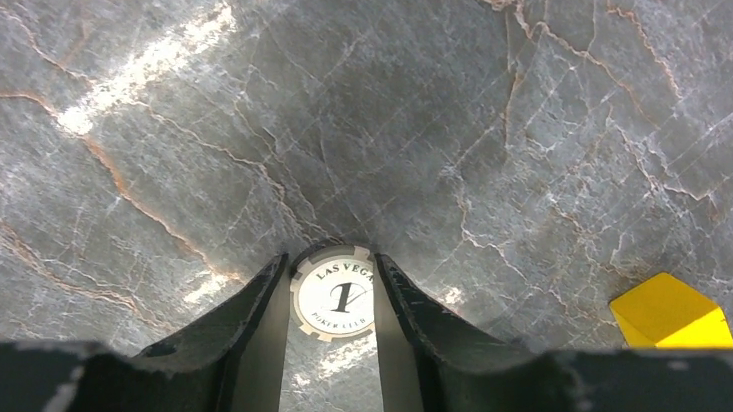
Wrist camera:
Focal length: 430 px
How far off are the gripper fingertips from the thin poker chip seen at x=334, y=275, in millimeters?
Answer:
My estimate: 4mm.
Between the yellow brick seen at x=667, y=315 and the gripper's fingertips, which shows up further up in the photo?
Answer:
In the photo, the gripper's fingertips appear further up.
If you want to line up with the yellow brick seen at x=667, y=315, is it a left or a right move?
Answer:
Right, I think.
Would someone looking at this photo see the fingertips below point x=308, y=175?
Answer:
Yes.
